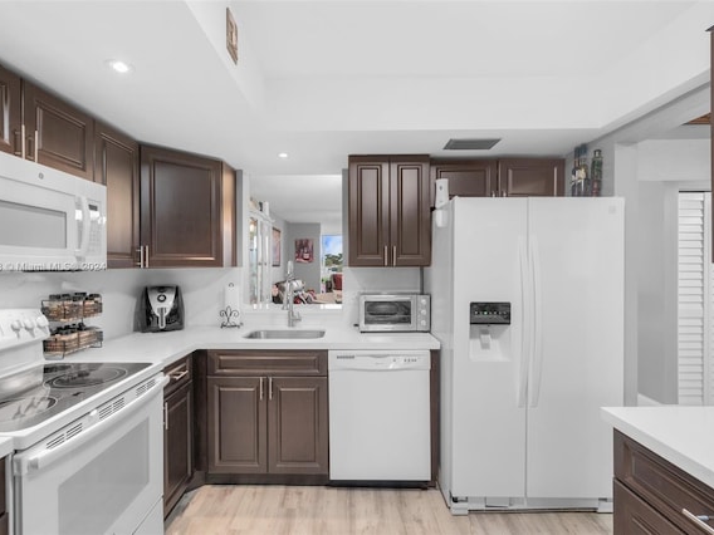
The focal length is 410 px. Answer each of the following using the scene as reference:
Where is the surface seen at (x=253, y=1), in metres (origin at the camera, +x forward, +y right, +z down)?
(1.64, -0.42, -1.07)

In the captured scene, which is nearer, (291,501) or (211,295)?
(291,501)

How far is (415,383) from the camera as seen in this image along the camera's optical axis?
2.44 m

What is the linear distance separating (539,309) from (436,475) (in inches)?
47.0

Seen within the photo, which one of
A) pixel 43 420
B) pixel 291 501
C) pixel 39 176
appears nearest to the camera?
pixel 43 420

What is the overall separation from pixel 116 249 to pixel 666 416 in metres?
2.51

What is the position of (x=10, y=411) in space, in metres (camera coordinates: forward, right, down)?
(1.28, -1.11, 0.46)

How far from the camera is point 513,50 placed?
6.73 feet

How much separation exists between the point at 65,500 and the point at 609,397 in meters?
2.48

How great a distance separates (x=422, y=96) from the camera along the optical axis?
7.62 ft

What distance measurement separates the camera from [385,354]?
2.44 metres

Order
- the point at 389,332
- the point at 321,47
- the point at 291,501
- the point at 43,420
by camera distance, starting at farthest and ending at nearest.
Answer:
the point at 389,332 > the point at 291,501 > the point at 321,47 > the point at 43,420

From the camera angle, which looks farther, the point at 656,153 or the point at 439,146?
the point at 656,153

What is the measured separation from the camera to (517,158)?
2.84 meters

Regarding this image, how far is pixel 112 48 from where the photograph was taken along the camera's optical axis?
1409 millimetres

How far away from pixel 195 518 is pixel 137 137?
2161 mm

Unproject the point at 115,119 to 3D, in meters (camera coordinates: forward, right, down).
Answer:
(2.08, -1.25, -0.76)

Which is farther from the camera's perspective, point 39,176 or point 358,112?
point 358,112

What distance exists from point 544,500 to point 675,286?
2.13m

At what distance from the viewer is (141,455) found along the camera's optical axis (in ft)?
5.61

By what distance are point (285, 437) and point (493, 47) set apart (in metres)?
2.41

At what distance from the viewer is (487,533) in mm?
2113

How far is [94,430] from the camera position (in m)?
1.36
